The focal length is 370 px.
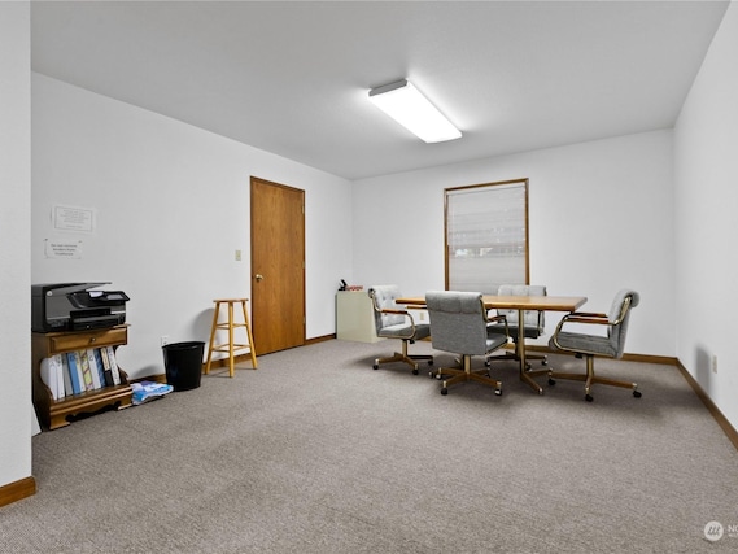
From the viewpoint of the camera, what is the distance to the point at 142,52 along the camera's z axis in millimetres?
2728

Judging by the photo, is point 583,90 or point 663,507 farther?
point 583,90

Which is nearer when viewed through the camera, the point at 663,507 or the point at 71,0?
the point at 663,507

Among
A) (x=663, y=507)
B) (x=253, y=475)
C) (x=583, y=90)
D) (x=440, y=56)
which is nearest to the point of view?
(x=663, y=507)

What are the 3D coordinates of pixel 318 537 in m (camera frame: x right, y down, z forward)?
(-0.20, 1.04, 1.48)

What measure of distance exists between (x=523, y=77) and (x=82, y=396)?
426 centimetres

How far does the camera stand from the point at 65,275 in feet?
10.4

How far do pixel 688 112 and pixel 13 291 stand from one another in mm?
5069

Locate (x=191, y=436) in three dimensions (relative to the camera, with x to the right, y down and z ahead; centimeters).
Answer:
(-116, 105, 248)

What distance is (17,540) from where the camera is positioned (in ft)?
5.01

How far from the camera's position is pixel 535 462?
200 cm

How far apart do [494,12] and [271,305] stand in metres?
4.01

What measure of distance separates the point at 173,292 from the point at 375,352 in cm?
251

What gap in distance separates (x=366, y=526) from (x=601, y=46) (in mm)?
3302

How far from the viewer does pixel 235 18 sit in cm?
235

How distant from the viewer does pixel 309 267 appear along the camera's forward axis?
18.5 feet

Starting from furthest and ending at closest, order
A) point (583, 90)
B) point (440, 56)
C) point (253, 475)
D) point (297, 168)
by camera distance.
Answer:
point (297, 168) → point (583, 90) → point (440, 56) → point (253, 475)

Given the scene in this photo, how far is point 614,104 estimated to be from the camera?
11.3ft

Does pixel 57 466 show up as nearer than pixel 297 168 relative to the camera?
Yes

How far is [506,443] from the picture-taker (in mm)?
2242

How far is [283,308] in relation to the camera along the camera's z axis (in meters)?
5.18

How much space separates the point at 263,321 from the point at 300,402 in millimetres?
2050

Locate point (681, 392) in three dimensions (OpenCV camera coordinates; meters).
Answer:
(2.71, 1.00, 3.06)
